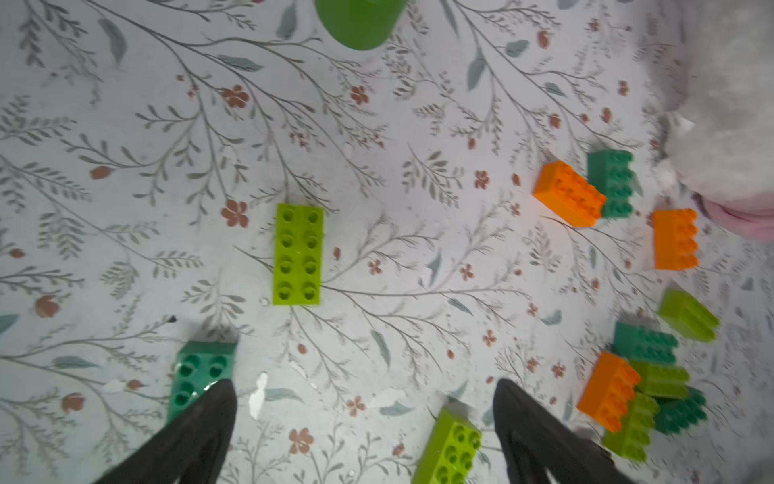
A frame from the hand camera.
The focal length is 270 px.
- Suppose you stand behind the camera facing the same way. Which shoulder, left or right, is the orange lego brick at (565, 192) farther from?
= left
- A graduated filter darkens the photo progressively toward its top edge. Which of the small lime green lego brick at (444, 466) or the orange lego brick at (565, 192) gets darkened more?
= the orange lego brick
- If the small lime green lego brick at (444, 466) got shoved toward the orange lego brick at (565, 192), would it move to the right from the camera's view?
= yes
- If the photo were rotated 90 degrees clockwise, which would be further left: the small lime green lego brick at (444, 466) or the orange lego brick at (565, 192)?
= the small lime green lego brick
